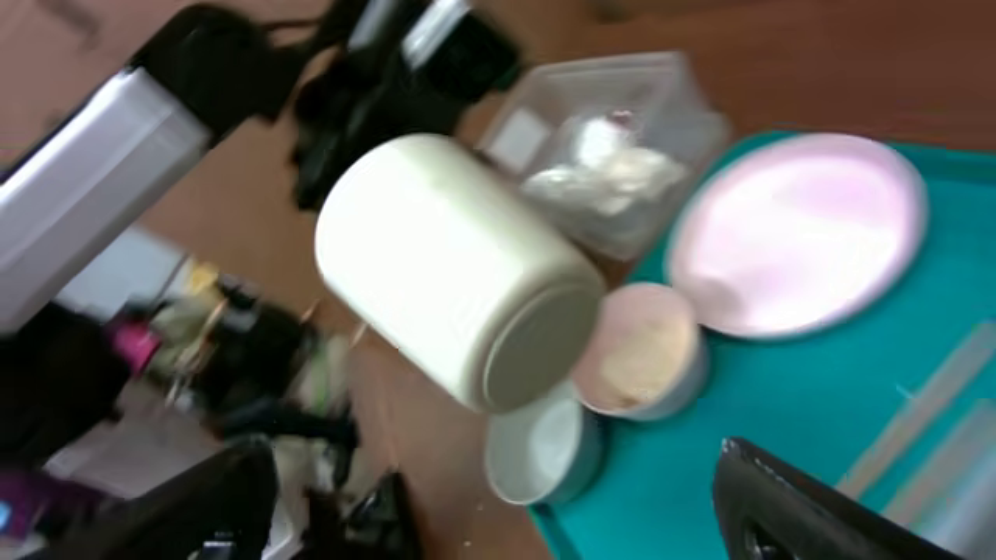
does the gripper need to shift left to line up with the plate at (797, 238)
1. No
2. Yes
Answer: 1. No
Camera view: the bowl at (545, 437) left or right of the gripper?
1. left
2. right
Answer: 2. right
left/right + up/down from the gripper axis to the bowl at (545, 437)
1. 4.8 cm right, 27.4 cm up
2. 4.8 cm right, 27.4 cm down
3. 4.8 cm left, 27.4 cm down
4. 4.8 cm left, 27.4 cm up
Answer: 2. 4.8 cm right, 27.4 cm down
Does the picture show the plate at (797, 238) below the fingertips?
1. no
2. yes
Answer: 1. no
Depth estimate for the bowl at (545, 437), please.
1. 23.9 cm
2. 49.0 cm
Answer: 2. 49.0 cm
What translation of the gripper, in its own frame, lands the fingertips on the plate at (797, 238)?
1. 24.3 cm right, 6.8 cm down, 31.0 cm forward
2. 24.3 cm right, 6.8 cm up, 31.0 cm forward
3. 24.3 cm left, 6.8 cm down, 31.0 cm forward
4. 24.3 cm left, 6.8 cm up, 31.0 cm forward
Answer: 1. 24.3 cm right, 6.8 cm down, 31.0 cm forward
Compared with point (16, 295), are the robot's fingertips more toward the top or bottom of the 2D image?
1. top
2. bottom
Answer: 2. bottom
